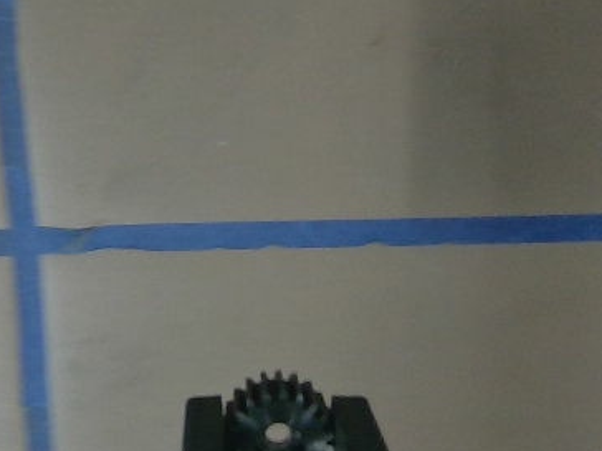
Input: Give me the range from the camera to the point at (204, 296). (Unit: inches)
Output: 10.8 in.
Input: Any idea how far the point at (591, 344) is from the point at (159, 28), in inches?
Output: 7.5 in.
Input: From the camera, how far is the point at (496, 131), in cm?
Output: 27.1 cm.
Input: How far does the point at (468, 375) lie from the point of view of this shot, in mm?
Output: 292 mm.
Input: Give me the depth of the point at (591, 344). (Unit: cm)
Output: 29.4 cm.
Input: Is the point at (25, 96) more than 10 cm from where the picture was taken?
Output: Yes.
